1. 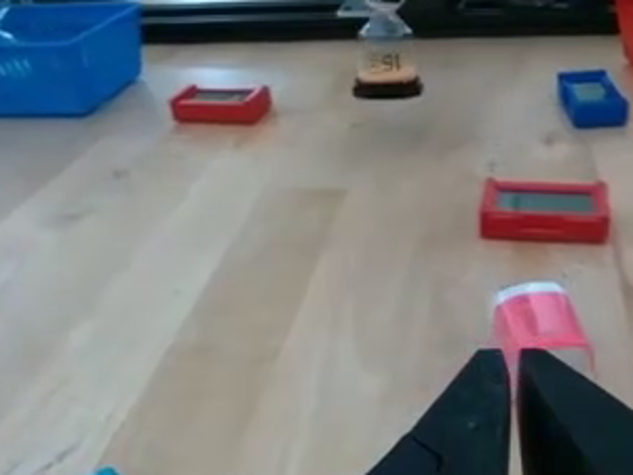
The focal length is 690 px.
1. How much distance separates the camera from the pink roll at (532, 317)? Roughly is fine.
9 inches from the camera.
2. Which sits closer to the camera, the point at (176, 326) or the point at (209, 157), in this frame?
The point at (176, 326) is nearer the lens.
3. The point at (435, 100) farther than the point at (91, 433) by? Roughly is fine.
The gap is 9 inches.
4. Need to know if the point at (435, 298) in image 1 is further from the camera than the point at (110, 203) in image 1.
no
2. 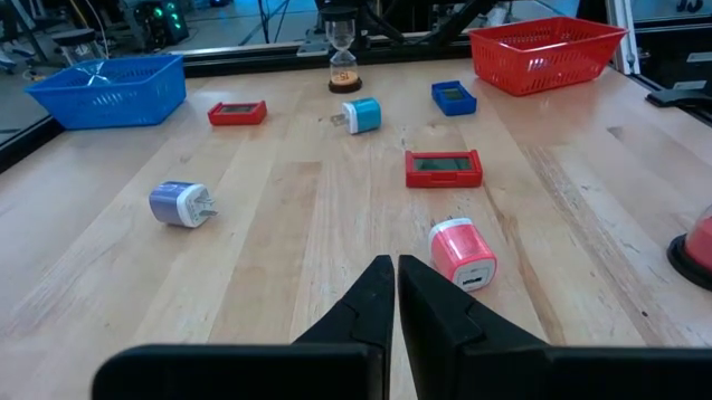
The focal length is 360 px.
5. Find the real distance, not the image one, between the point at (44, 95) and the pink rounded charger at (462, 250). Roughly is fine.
About 20 inches.
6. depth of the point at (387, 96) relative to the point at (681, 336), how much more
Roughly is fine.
11 inches.
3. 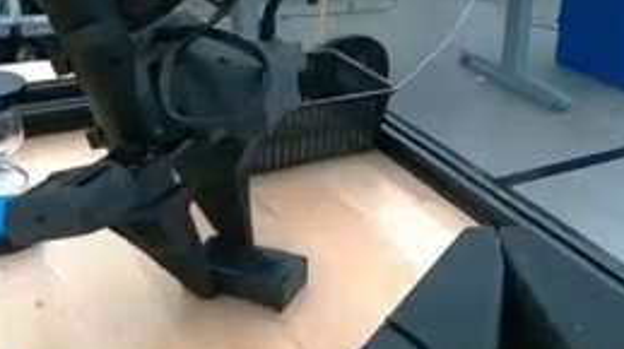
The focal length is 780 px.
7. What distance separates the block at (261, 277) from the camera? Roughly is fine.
Depth: 17 inches.
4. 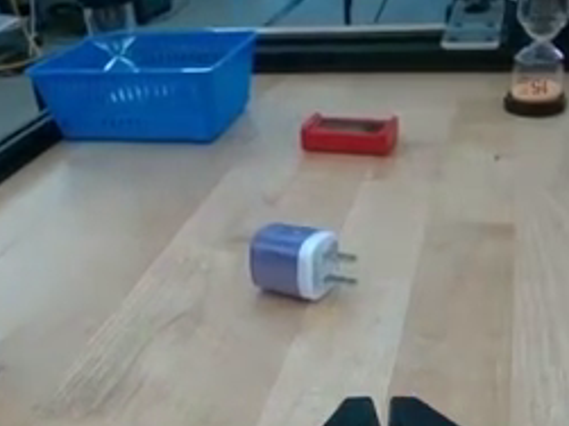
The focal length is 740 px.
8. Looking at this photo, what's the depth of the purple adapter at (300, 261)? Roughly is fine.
Depth: 13 inches.
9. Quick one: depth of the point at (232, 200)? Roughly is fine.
Approximately 18 inches.
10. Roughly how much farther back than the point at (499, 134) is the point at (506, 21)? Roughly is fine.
I'd say 6 inches.
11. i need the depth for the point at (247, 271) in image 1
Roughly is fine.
Approximately 13 inches.
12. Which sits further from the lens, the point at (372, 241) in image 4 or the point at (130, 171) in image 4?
That's the point at (130, 171) in image 4.
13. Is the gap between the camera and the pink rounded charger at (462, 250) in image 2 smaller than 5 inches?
no
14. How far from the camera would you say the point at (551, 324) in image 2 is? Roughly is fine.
That's 8 inches.
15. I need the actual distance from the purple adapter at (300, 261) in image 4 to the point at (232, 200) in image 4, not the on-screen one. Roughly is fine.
It's about 5 inches.
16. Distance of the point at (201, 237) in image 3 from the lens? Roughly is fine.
Looks like 18 inches.
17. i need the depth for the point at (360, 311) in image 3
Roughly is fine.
It's roughly 17 inches from the lens.
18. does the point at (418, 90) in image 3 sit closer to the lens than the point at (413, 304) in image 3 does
no
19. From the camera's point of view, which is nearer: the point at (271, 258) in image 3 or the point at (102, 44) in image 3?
It's the point at (102, 44) in image 3.
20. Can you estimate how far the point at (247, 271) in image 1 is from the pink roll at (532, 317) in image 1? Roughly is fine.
About 6 inches, straight-line.
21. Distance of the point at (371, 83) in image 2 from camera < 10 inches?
no
